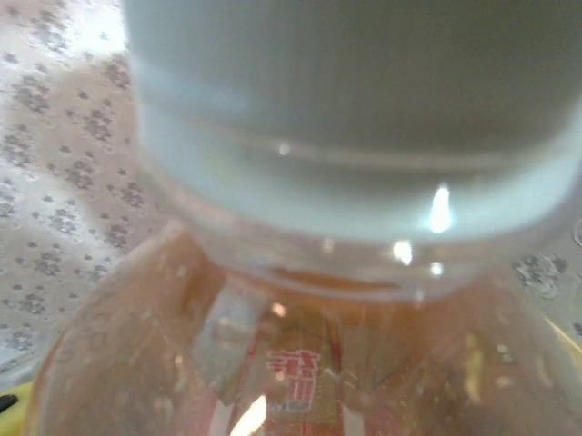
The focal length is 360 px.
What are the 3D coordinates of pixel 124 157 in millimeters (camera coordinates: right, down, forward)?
(-272, -99, 572)

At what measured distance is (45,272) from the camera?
1.979 feet

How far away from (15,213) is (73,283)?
0.165m

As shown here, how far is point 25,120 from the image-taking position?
48.4cm

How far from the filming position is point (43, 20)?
0.443 metres

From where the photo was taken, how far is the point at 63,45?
464mm

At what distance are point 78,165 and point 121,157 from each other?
6.3cm

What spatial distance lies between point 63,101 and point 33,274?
302 millimetres

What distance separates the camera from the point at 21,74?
45.9 centimetres

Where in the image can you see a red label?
[296, 376]

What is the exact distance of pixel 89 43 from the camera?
476 millimetres

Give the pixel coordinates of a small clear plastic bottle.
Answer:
(300, 291)

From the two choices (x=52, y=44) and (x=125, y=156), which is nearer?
(x=52, y=44)

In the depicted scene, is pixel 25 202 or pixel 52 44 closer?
pixel 52 44

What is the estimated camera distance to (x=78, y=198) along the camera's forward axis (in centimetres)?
56.9

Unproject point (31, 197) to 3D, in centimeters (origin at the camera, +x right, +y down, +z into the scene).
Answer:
(-39.7, -3.2, 53.5)

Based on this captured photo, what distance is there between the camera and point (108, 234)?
0.624 meters

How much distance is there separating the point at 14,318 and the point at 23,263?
11.8cm
